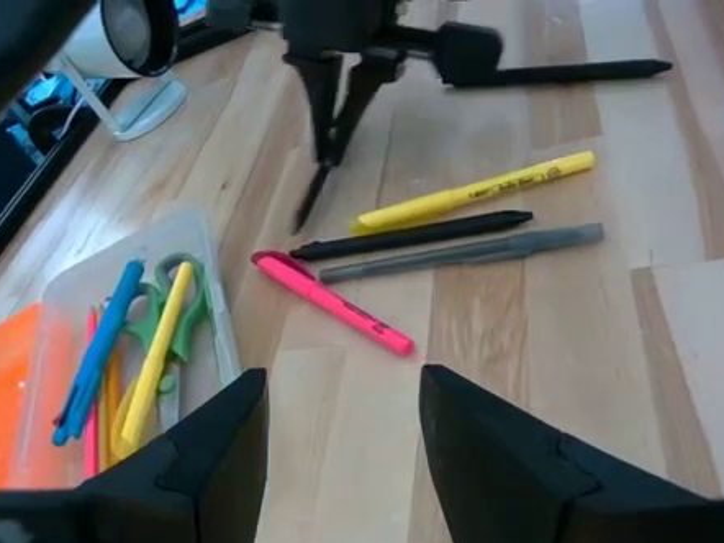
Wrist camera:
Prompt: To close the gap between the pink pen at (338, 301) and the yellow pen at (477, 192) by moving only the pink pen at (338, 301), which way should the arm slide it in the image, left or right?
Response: right

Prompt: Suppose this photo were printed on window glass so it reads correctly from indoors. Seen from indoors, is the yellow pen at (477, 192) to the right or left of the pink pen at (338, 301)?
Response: right

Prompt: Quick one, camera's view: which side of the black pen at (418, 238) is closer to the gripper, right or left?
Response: left

